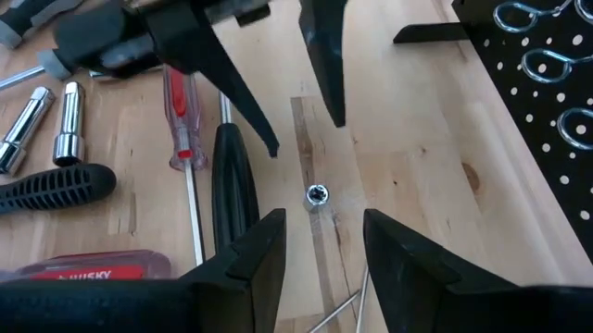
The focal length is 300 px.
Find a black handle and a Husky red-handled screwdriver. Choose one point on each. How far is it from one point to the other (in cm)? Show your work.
Black handle: pixel (65, 188), depth ≈ 17.6 cm
Husky red-handled screwdriver: pixel (182, 104), depth ≈ 21.1 cm
Difference across the image ≈ 8.0 cm
Depth difference = 21.1 - 17.6 = 3.5 cm
Total distance = √(difference across the image² + depth difference²) = √(8.0² + 3.5²) = 8.7 cm
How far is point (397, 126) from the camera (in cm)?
25.0
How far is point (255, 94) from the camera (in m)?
0.25
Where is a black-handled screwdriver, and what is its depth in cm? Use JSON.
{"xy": [35, 14], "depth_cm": 23.8}
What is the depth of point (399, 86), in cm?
26.7
